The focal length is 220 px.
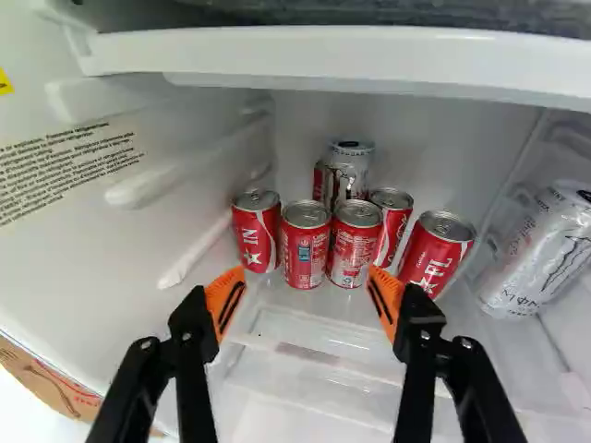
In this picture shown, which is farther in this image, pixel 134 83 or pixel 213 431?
pixel 134 83

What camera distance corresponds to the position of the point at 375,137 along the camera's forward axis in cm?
33.8

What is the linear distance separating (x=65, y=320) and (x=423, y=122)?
42.0cm

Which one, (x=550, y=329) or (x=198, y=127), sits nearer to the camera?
(x=198, y=127)

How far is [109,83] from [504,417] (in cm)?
25.3

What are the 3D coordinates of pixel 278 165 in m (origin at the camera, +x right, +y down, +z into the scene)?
(-0.047, -0.117, 0.391)

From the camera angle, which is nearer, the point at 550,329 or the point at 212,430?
the point at 212,430

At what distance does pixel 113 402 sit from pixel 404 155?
39.5cm

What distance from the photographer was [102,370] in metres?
0.149

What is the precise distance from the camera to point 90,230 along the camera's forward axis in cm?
13.0

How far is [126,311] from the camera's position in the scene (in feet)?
0.527

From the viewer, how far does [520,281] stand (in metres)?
0.218

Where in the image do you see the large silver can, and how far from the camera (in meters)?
(536, 259), 0.203 meters

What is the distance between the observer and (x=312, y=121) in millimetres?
345

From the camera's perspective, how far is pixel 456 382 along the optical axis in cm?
10.7

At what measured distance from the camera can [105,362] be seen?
15.0 centimetres

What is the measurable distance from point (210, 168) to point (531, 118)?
0.412 meters

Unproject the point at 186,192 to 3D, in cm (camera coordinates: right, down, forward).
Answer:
(-10.8, -3.5, 19.9)
